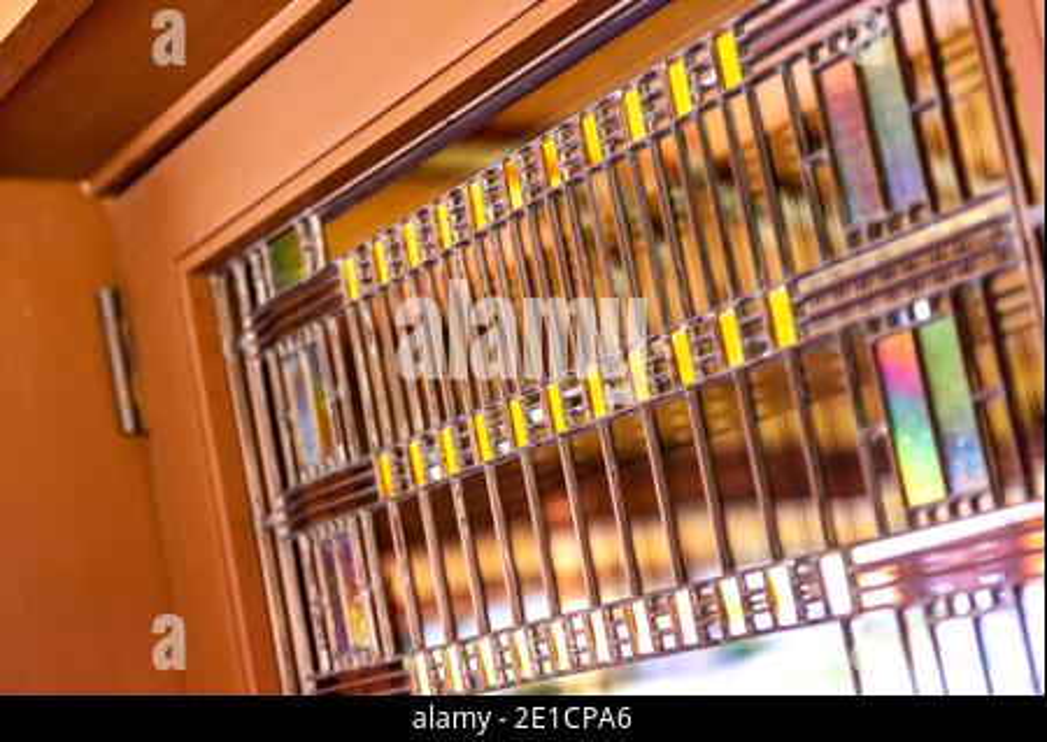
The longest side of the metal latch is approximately 8 cm.
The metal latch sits 161 cm from the camera.
